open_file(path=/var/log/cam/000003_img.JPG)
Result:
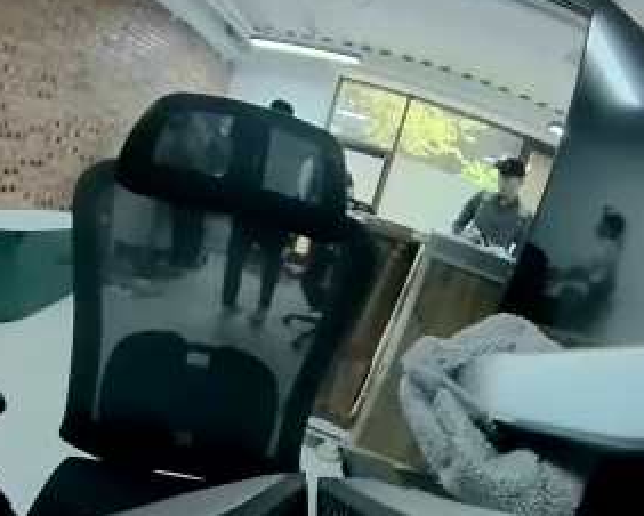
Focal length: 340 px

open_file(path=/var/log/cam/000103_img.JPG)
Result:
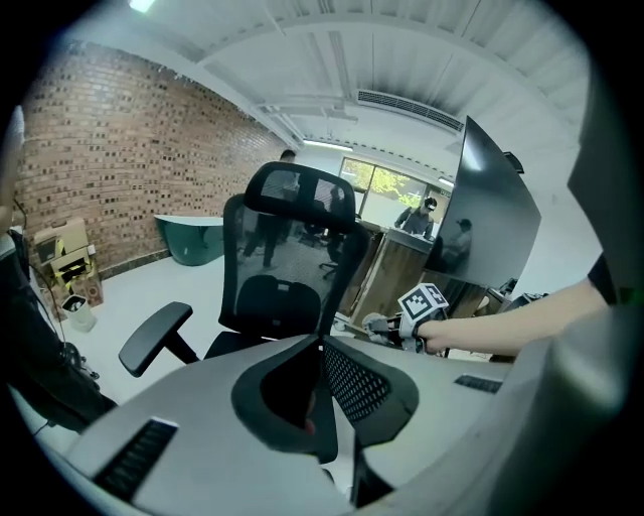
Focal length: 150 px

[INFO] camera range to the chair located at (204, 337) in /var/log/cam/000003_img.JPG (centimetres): 55.2
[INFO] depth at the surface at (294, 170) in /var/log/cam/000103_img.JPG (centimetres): 43.7
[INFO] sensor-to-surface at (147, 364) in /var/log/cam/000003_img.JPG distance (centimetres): 52.9
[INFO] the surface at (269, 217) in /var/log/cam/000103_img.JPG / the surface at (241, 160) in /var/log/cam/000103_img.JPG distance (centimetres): 266.9
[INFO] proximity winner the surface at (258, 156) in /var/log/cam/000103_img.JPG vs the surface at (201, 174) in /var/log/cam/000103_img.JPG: surface at (201, 174) in /var/log/cam/000103_img.JPG
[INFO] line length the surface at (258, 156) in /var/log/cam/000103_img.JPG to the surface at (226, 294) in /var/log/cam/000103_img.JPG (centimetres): 314.3
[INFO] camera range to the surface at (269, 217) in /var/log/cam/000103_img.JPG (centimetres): 47.3
